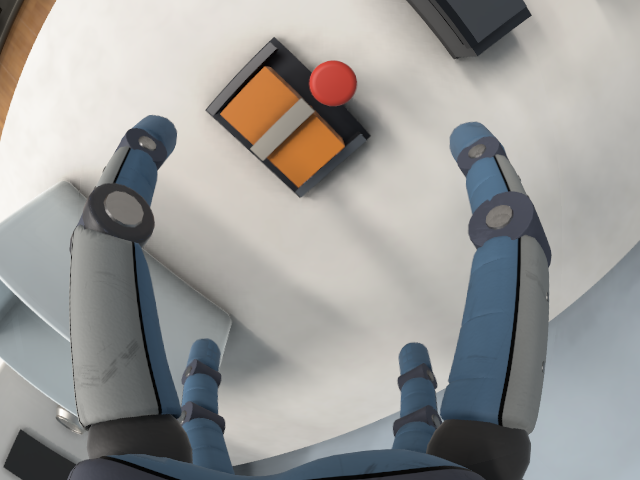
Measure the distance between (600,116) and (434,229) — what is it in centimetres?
24.0

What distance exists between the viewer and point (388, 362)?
1.289 ft

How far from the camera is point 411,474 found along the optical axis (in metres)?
0.024

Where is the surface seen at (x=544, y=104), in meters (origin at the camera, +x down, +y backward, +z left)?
(-0.129, -0.219, -0.213)

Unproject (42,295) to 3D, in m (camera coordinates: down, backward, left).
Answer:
(0.043, -0.169, 0.216)

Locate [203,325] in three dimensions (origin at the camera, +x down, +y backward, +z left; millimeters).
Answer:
(88, -295, 120)

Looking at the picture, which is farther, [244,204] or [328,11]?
[244,204]

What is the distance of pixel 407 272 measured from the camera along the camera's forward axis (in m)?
0.314

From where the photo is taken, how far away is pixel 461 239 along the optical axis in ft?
0.964

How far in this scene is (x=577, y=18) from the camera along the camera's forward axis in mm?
168

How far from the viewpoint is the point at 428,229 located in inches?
11.32

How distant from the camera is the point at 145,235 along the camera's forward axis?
0.202ft

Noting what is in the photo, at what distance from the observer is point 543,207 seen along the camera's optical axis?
0.901ft

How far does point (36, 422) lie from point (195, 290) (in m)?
0.486

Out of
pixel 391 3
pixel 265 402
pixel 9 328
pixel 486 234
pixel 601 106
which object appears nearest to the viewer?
pixel 486 234

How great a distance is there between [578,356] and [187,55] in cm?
66.5

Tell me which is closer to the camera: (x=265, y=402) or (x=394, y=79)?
(x=394, y=79)

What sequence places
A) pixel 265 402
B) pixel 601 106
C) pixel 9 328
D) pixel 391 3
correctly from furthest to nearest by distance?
pixel 265 402
pixel 9 328
pixel 601 106
pixel 391 3

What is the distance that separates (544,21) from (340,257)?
31.0 cm

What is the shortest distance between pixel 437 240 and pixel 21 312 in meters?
0.524

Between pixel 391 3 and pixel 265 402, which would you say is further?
pixel 265 402

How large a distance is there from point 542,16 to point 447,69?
0.399 feet

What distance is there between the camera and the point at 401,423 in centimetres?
11.7
